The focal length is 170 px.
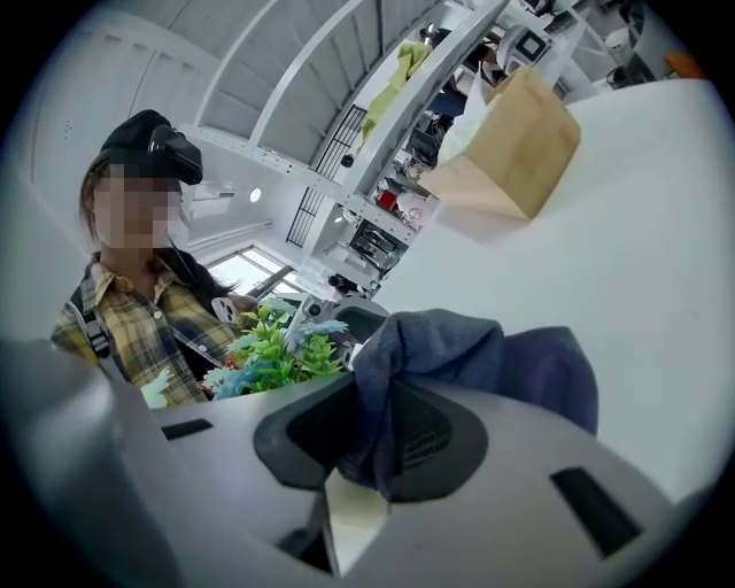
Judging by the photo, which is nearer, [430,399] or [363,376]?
[430,399]

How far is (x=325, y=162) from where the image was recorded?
557.5 cm

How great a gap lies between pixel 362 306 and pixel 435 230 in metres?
0.22

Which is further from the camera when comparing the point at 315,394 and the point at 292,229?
the point at 292,229

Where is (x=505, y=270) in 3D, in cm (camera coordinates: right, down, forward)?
(11.3, -1.5, 12.6)

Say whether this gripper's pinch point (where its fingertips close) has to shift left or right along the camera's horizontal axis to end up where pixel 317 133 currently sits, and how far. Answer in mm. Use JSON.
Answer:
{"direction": "left", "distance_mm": 325}

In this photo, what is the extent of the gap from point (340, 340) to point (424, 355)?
0.18 meters

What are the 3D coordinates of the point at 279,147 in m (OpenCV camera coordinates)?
(-0.425, -0.643, 0.607)

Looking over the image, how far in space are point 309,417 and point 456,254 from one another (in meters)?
0.23

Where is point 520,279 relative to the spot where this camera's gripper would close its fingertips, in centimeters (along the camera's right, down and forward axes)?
(12.0, -5.9, 0.2)

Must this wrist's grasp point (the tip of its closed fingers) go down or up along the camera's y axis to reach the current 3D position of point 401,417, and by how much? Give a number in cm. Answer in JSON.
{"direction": "down", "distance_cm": 2.0}

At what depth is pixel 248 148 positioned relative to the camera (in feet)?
1.51

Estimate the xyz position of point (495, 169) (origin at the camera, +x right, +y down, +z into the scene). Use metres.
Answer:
(0.092, -0.089, 0.099)

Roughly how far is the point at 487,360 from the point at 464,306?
0.07 metres

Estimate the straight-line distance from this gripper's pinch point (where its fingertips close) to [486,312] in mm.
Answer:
108

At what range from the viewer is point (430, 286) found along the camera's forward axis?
0.24 m

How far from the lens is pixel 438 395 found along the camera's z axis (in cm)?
6.8

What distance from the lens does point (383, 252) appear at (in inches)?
133.50

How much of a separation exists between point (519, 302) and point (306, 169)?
66.7 cm

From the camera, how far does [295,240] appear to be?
265.08 inches

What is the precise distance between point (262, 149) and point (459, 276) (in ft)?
2.48

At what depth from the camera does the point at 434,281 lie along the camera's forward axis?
235mm

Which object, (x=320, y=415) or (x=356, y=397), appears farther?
(x=356, y=397)

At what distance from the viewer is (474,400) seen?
0.06 metres

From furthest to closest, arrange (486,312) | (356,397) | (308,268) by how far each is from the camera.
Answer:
(308,268) > (486,312) > (356,397)

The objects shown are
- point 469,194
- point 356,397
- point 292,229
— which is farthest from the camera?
point 292,229

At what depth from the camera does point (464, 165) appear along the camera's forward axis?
0.11 metres
